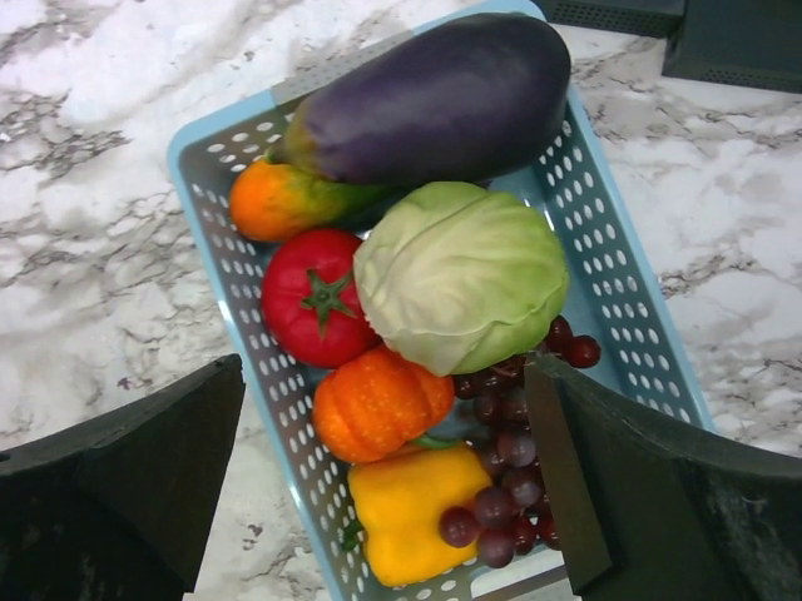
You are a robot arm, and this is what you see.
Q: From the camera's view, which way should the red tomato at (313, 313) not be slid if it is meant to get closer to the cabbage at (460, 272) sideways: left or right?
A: Left.
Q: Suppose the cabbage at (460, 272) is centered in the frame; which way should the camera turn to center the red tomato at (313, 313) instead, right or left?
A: Left.
